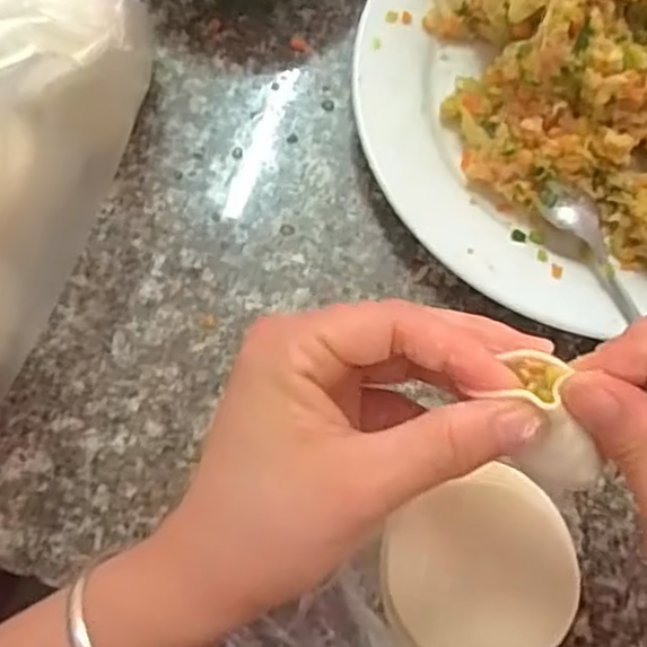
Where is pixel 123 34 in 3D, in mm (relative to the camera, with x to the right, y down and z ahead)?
(-84, -121, 327)

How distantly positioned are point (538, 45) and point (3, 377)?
27.0 centimetres

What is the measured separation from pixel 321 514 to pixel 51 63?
7.22 inches

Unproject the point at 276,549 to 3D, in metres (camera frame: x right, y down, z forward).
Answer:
(-0.013, 0.061, 0.229)

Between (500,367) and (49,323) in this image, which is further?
(49,323)

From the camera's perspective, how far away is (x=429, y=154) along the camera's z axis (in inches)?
14.53

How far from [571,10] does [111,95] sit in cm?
20.1

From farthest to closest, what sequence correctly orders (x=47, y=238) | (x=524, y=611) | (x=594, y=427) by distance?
(x=47, y=238)
(x=524, y=611)
(x=594, y=427)

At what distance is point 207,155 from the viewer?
0.39 metres

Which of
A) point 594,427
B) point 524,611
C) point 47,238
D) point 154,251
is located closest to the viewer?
point 594,427

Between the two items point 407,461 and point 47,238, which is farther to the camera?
point 47,238

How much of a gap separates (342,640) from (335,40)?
0.915ft

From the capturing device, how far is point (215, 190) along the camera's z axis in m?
0.38

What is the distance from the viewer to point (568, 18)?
33.4 cm

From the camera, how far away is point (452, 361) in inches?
9.19

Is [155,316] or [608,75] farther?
[155,316]

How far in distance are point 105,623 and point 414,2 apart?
299mm

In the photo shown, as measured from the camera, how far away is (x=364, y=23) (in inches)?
14.76

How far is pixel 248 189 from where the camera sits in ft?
1.26

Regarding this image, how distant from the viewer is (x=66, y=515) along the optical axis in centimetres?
35.2

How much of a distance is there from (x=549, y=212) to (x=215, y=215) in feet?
0.51

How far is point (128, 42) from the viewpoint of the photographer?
1.068ft

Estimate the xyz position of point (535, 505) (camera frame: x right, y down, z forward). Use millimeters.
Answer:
(81, 69, 313)
